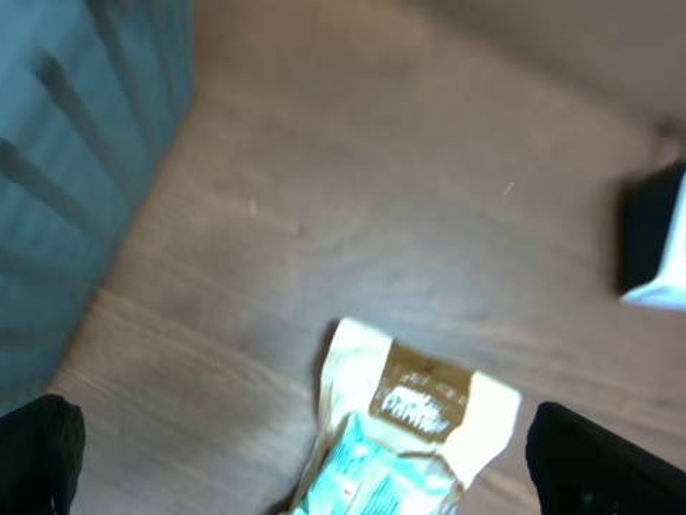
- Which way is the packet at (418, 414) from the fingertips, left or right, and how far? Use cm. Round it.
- In the left-right direction, the packet at (418, 414) is displaced from the claw by 9 cm to the right.
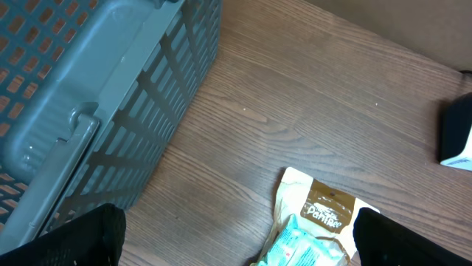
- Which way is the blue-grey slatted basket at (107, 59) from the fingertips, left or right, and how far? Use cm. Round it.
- In the left-right direction, the blue-grey slatted basket at (107, 59) is displaced from the claw by 23 cm to the left.
